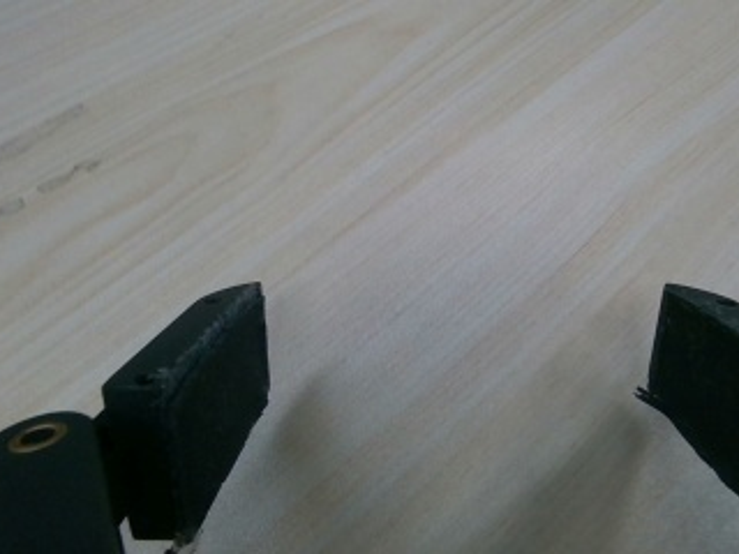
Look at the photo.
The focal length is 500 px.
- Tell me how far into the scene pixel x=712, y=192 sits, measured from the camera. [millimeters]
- approx. 128 millimeters
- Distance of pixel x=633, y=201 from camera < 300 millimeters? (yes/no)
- yes
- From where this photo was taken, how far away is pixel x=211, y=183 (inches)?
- approx. 5.9 inches
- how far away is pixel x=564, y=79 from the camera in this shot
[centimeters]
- approx. 15.4 centimeters
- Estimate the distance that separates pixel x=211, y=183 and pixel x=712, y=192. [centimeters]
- approx. 14.0 centimeters
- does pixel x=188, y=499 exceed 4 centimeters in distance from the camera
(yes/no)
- yes
